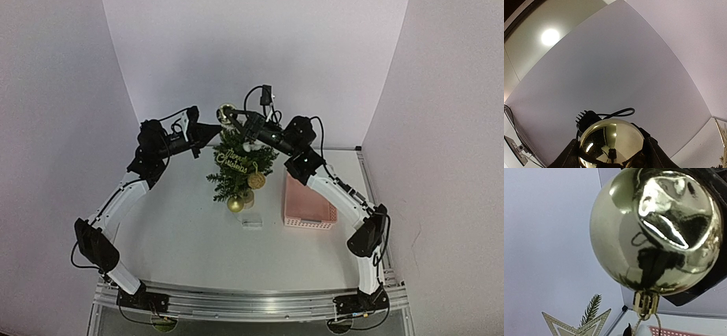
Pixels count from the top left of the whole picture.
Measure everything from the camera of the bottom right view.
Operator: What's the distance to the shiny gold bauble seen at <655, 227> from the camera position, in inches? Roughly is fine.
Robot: 2 inches
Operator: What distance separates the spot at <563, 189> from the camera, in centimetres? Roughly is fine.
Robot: 59 centimetres
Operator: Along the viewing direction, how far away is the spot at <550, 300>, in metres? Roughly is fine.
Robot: 0.54 metres
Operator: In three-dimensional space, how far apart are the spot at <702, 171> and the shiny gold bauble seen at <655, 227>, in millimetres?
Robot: 33 millimetres
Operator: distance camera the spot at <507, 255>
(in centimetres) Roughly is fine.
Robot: 43 centimetres
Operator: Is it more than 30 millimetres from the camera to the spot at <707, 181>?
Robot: Yes
